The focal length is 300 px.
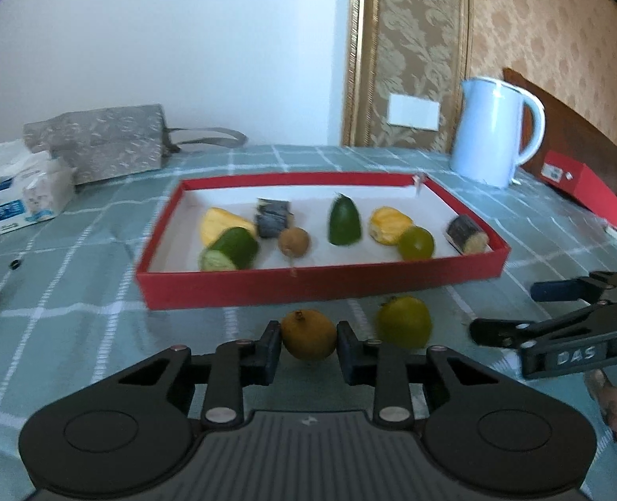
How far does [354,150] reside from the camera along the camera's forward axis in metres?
0.650

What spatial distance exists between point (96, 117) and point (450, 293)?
56.6cm

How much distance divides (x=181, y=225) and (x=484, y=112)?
60.0cm

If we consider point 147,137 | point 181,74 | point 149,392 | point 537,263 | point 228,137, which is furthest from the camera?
point 181,74

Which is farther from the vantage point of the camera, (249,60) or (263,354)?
(249,60)

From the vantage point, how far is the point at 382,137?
75.6 centimetres

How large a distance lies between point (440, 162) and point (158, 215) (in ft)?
1.995

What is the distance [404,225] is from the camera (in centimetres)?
28.1

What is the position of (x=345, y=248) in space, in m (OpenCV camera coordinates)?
(0.035, -0.002, 0.276)

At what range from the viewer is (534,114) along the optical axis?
1.487ft

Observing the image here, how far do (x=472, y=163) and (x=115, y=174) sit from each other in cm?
68.7

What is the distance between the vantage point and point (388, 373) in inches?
3.13

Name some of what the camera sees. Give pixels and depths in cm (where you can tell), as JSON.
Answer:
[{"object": "green wedge", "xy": [343, 224], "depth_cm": 27.1}, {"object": "red box", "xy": [584, 188]}, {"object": "yellow chunk", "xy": [222, 227]}, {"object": "brown fruit", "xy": [294, 241], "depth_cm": 24.2}, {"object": "orange fruit", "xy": [309, 333], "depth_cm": 13.2}, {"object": "dark log", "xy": [467, 234], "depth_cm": 26.0}]

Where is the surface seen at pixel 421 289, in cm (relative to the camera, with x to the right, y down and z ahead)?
(9.3, 3.2, 22.9)

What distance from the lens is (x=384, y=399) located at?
0.216ft

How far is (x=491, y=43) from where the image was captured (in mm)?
698

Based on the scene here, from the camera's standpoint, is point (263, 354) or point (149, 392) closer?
point (149, 392)

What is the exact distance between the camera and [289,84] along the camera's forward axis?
0.707 m
